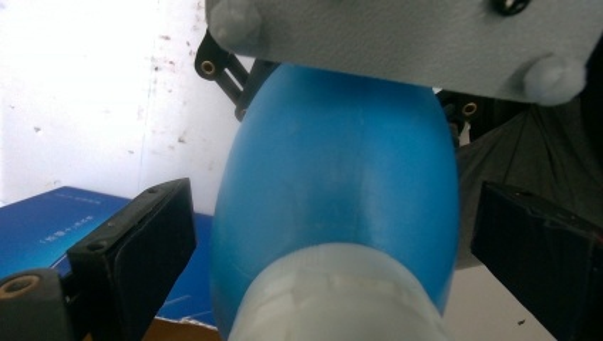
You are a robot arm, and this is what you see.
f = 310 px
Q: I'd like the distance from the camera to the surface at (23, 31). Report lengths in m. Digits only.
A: 0.308
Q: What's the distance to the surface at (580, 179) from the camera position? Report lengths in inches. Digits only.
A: 15.0
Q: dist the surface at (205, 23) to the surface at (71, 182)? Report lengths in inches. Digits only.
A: 9.2
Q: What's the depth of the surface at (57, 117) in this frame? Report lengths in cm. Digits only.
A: 32.9
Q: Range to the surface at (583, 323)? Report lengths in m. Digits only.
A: 0.074
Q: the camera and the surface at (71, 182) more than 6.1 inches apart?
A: yep
